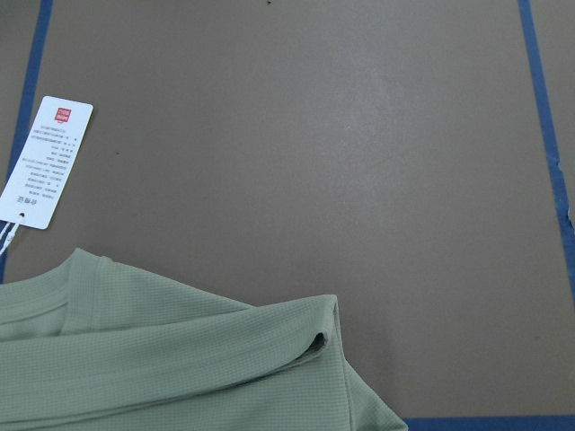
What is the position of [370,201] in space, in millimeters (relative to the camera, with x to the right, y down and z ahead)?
(59, -9, 299)

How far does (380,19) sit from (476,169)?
148 mm

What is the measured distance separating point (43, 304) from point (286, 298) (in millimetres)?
161

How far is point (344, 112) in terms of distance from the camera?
0.32 metres

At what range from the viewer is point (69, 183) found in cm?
30.1

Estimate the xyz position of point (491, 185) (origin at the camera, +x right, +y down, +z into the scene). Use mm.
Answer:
(149, -21, 304)

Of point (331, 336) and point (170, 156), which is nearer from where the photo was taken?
point (331, 336)

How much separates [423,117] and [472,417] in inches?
8.30

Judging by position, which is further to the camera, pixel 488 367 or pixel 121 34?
pixel 121 34

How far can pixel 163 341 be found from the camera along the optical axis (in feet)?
0.88

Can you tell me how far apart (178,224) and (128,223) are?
0.116 feet

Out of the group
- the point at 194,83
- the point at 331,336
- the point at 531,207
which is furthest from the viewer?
the point at 194,83

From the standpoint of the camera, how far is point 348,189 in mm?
301

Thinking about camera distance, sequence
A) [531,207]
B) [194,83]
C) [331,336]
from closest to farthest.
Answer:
[331,336]
[531,207]
[194,83]

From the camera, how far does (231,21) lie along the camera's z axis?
34.2 centimetres

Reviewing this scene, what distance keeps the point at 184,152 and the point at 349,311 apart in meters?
0.17

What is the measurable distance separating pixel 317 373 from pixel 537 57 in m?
0.30

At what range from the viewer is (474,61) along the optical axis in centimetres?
33.3

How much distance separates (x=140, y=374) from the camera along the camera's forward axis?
263mm

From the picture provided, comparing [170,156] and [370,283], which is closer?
[370,283]

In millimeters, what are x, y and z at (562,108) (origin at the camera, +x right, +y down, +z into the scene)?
(213, -83, 322)

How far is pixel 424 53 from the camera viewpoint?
33.5 centimetres

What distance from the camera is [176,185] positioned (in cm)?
30.1
